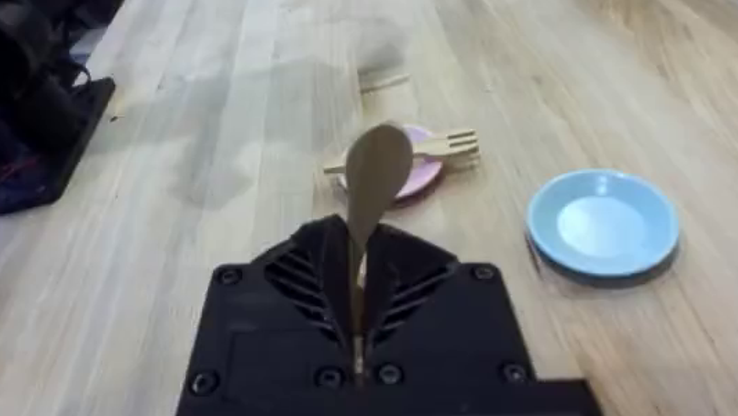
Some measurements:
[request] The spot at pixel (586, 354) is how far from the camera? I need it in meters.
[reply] 0.26m
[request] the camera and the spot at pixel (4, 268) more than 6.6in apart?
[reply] yes
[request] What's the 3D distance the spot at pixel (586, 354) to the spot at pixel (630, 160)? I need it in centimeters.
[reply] 14cm
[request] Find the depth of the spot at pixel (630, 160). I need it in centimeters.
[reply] 34cm
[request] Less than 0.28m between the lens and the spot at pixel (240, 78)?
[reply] no
